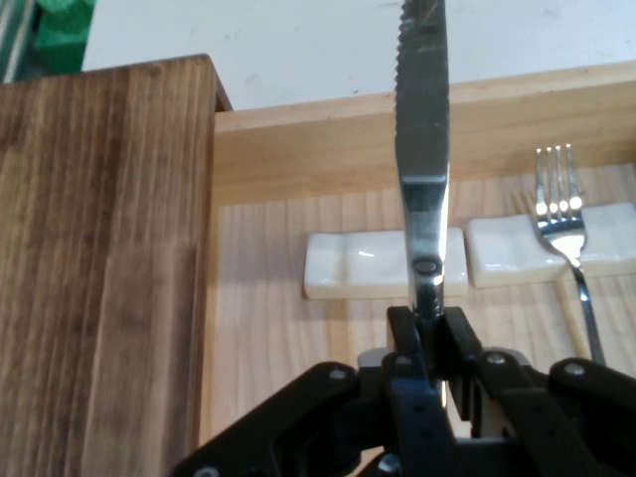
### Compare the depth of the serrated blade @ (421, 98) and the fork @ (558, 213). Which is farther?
fork

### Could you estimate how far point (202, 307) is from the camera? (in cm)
30.4

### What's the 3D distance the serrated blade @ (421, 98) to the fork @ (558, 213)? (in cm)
27.8

